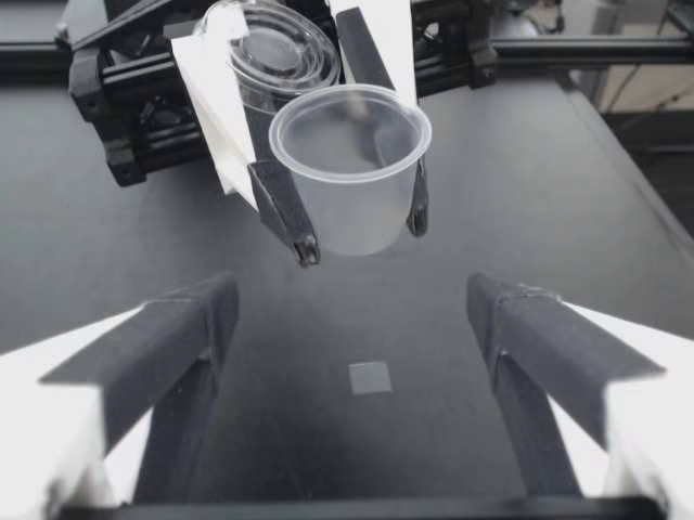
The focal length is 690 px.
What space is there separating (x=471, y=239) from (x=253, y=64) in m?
0.234

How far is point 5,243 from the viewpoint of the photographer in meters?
0.384

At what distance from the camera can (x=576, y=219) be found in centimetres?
42.4

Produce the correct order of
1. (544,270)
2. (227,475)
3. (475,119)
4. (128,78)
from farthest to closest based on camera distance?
1. (475,119)
2. (544,270)
3. (227,475)
4. (128,78)

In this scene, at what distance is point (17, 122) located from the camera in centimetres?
47.4

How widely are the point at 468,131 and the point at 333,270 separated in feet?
0.567

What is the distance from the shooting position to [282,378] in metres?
0.325

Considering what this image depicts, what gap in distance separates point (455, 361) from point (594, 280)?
10.2 centimetres

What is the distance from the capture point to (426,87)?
0.243m

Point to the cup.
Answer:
(349,168)

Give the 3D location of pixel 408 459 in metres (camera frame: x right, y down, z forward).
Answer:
(0.017, 0.087, 0.296)

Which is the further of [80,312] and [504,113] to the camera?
[504,113]

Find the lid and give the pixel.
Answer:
(271, 49)

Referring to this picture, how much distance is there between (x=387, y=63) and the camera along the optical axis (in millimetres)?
198

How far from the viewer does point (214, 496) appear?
0.918ft

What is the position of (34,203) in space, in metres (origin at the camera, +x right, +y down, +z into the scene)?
(-0.199, -0.032, 0.411)

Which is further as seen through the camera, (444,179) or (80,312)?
(444,179)

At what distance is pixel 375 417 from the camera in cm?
31.1

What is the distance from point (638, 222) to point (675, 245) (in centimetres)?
2.6
